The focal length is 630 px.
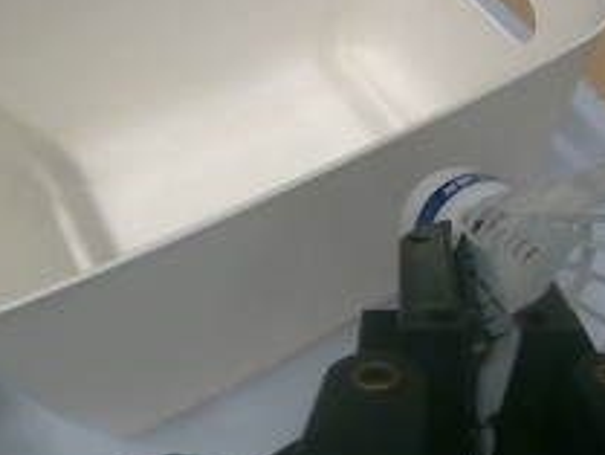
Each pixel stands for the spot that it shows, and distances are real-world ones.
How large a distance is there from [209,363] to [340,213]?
91 mm

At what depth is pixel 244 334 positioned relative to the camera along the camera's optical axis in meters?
0.246

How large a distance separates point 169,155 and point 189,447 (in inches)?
6.43

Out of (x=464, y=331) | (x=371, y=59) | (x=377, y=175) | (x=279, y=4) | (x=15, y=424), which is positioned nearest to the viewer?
(x=464, y=331)

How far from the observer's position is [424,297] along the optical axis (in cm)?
8.6

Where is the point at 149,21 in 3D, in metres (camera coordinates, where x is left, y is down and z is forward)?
(0.075, -0.104, 0.336)

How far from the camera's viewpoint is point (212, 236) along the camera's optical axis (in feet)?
0.579

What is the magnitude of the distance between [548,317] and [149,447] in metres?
0.247

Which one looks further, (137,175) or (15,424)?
(137,175)

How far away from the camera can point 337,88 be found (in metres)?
0.389

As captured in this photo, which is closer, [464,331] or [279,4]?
[464,331]

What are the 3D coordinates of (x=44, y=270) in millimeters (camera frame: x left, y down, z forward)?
(121, 21, 323)

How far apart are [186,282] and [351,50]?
9.72 inches

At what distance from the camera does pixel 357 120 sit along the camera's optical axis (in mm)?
375

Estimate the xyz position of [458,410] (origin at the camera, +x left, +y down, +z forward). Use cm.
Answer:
(-2.0, 2.3, 7.7)

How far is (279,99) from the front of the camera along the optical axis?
1.270 feet

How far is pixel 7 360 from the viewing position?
186 millimetres

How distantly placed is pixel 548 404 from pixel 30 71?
31.2cm

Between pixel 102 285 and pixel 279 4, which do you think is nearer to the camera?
pixel 102 285

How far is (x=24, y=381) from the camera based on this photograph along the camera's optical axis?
202 mm

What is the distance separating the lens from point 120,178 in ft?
1.198

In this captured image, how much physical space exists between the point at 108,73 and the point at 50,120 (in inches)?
1.52

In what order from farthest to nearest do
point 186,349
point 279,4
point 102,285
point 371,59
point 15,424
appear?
point 371,59 → point 279,4 → point 15,424 → point 186,349 → point 102,285
